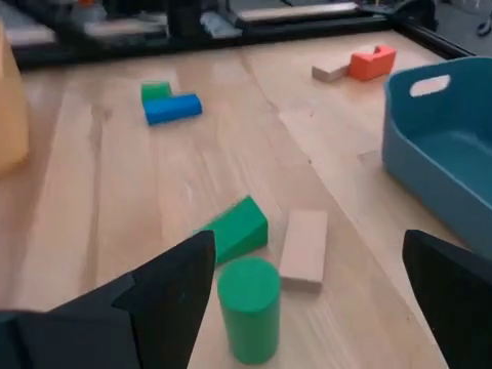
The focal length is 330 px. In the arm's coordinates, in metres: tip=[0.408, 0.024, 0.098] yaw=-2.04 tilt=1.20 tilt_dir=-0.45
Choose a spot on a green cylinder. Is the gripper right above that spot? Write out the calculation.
Green cylinder: at (249, 295)
Spot straight below the gripper: (300, 364)
Offset right in the image ≈ -0.023 m
Offset up in the image ≈ 0.008 m
Image right, in the arm's axes = (cos(yaw), sin(yaw)) = (cos(-2.04), sin(-2.04)) = (-0.452, -0.892)
Image up, in the arm's axes = (-sin(yaw), cos(yaw)) = (0.892, -0.452)
Move = offset right × image right + offset up × image up = -0.023 × (-0.452, -0.892) + 0.008 × (0.892, -0.452) = (0.018, 0.017) m
Goal = tip + move = (0.408, 0.024) + (0.018, 0.017) = (0.426, 0.041) m
Length of the move = √(0.018² + 0.017²) = 0.025 m
Lined up (within 0.02 m)? 0.025 ≥ 0.02, so no
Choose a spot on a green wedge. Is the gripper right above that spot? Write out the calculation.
Green wedge: at (232, 230)
Spot straight below the gripper: (300, 364)
Offset right in the image ≈ -0.044 m
Offset up in the image ≈ 0.081 m
Image right, in the arm's axes = (cos(yaw), sin(yaw)) = (cos(-2.04), sin(-2.04)) = (-0.452, -0.892)
Image up, in the arm's axes = (-sin(yaw), cos(yaw)) = (0.892, -0.452)
Move = offset right × image right + offset up × image up = -0.044 × (-0.452, -0.892) + 0.081 × (0.892, -0.452) = (0.092, 0.003) m
Goal = tip + move = (0.408, 0.024) + (0.092, 0.003) = (0.500, 0.027) m
Length of the move = √(0.092² + 0.003²) = 0.092 m
Lined up (within 0.02 m)? 0.092 ≥ 0.02, so no
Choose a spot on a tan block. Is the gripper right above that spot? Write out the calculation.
Tan block: at (303, 247)
Spot straight below the gripper: (300, 364)
Offset right in the image ≈ 0.005 m
Offset up in the image ≈ 0.070 m
Image right, in the arm's axes = (cos(yaw), sin(yaw)) = (cos(-2.04), sin(-2.04)) = (-0.452, -0.892)
Image up, in the arm's axes = (-sin(yaw), cos(yaw)) = (0.892, -0.452)
Move = offset right × image right + offset up × image up = 0.005 × (-0.452, -0.892) + 0.070 × (0.892, -0.452) = (0.060, -0.036) m
Goal = tip + move = (0.408, 0.024) + (0.060, -0.036) = (0.468, -0.012) m
Length of the move = √(0.060² + (-0.036)²) = 0.070 m
Lined up (within 0.02 m)? 0.070 ≥ 0.02, so no
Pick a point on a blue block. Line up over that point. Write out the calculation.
Blue block: at (168, 105)
Spot straight below the gripper: (300, 364)
Offset right in the image ≈ -0.130 m
Offset up in the image ≈ 0.252 m
Image right, in the arm's axes = (cos(yaw), sin(yaw)) = (cos(-2.04), sin(-2.04)) = (-0.452, -0.892)
Image up, in the arm's axes = (-sin(yaw), cos(yaw)) = (0.892, -0.452)
Move = offset right × image right + offset up × image up = -0.130 × (-0.452, -0.892) + 0.252 × (0.892, -0.452) = (0.284, 0.002) m
Goal = tip + move = (0.408, 0.024) + (0.284, 0.002) = (0.692, 0.026) m
Length of the move = √(0.284² + 0.002²) = 0.284 m
Lined up before the move (within 0.02 m)? 0.284 ≥ 0.02, so no
